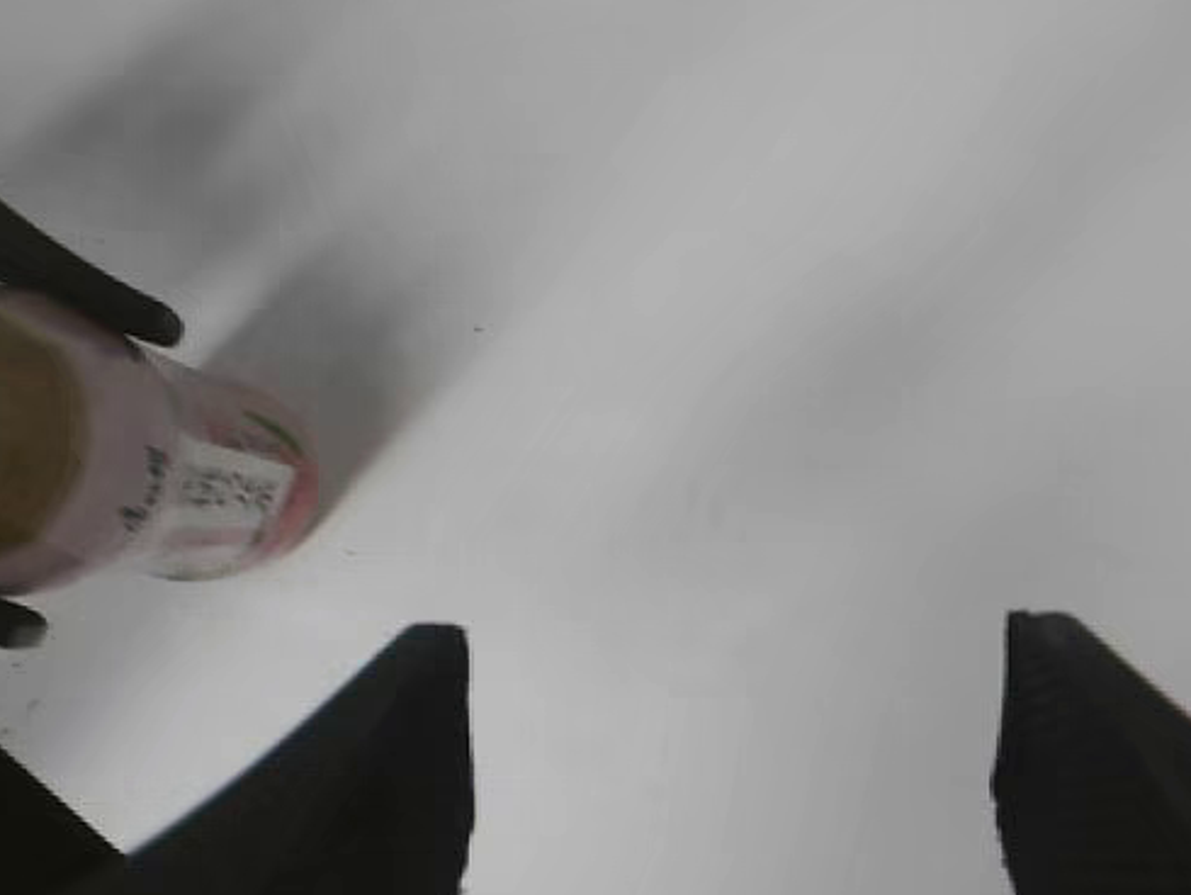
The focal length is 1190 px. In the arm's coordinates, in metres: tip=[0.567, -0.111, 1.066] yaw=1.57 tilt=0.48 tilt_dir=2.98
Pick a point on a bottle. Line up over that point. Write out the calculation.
Bottle: pixel (110, 456)
Going straight down, the gripper lands at: (652, 573)
Offset right in the picture ≈ -0.112 m
Offset up in the picture ≈ 0.033 m
Picture right, in the arm's axes = (cos(yaw), sin(yaw)) = (cos(1.57), sin(1.57)) = (0.001, 1.000)
Picture up, in the arm's axes = (-sin(yaw), cos(yaw)) = (-1.000, 0.001)
Move = offset right * picture right + offset up * picture up = -0.112 * (0.001, 1.000) + 0.033 * (-1.000, 0.001) = (-0.033, -0.112) m
Target = tip + move = (0.567, -0.111) + (-0.033, -0.112) = (0.534, -0.223) m
Length of the move = sqrt((-0.033)^2 + (-0.112)^2) = 0.117 m
Lined up before moving (within 0.02 m)? 0.117 >= 0.02, so no
